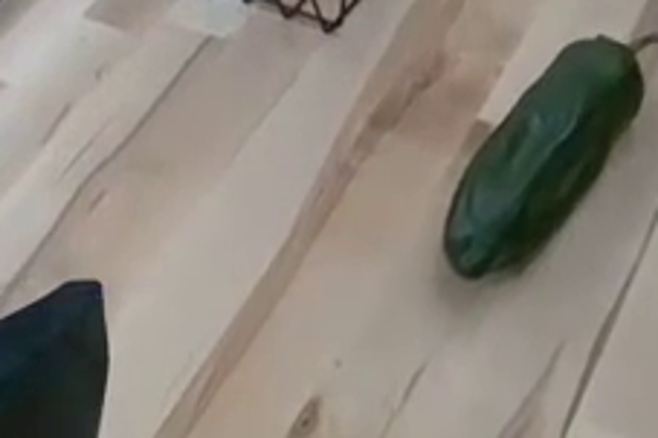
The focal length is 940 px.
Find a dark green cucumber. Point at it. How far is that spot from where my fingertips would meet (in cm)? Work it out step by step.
Where the fingertips would meet: at (420, 321), depth ≈ 11.0 cm
Dark green cucumber: at (540, 160), depth ≈ 35.9 cm
Ahead = object depth - fingertip depth = 35.9 - 11.0 = 24.9 cm
Right of the fingertips ≈ 6.9 cm
Down from the fingertips ≈ -1.8 cm
Straight-line distance = √(ahead² + right² + down²) = √(24.9² + 6.9² + (-1.8)²) = 25.9 cm
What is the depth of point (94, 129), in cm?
44.6
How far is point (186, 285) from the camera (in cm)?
38.3
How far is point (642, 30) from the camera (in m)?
0.437
